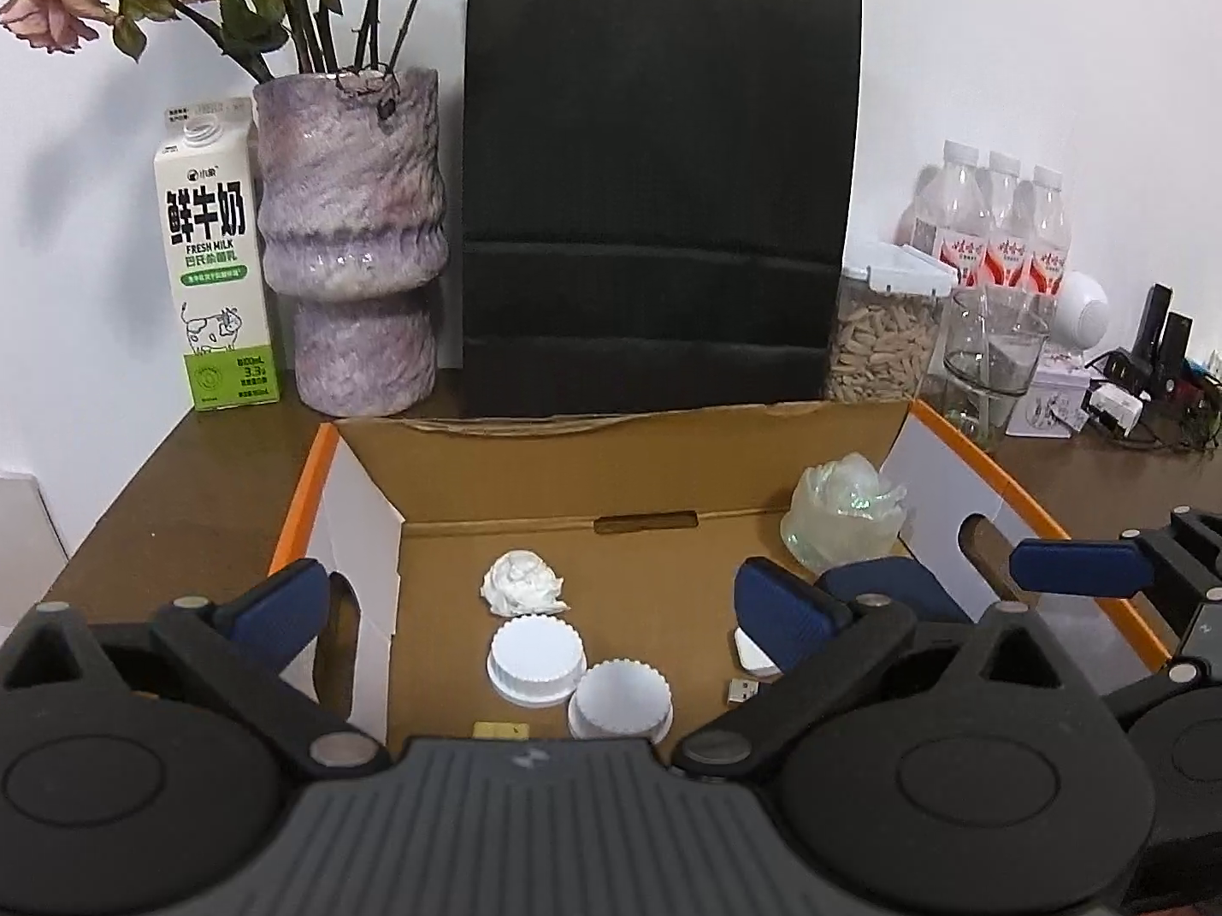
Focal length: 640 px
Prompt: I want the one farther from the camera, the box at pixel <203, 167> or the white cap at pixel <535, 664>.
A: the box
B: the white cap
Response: A

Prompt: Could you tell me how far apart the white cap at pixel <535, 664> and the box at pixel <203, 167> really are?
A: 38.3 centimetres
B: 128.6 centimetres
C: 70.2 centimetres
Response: A

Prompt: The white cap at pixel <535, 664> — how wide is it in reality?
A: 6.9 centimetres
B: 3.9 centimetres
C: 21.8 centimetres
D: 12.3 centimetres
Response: B

